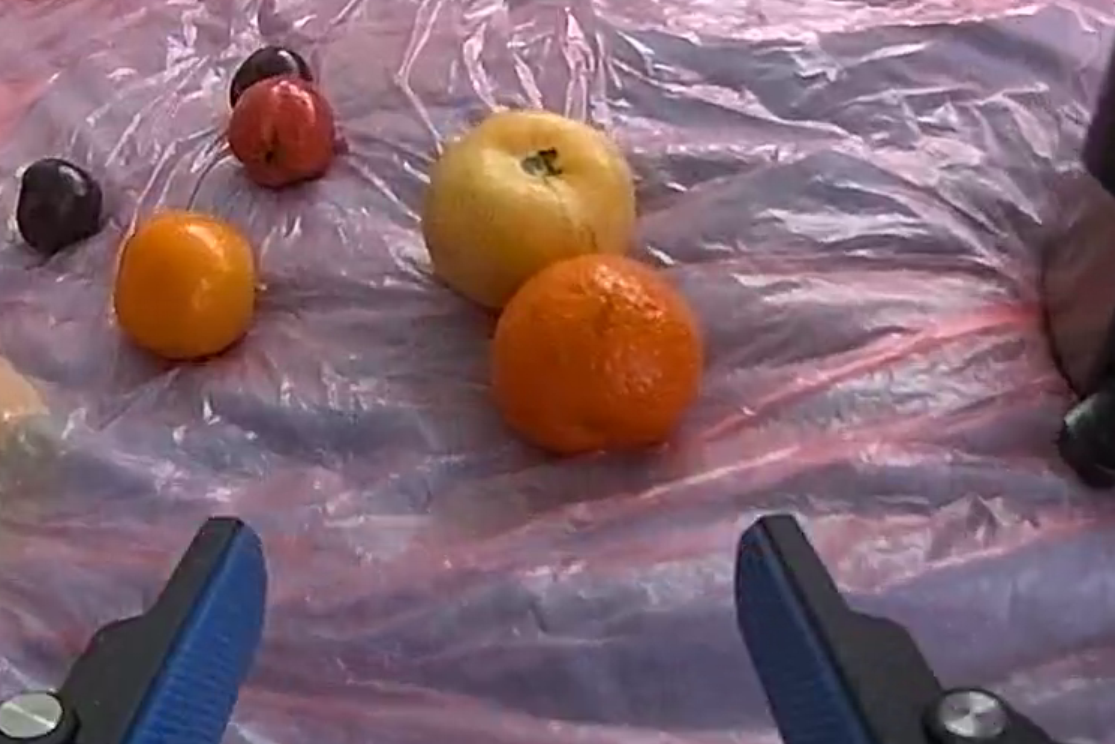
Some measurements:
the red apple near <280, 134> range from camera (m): 0.264
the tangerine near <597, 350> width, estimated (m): 0.044
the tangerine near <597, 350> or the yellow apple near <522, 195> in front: tangerine
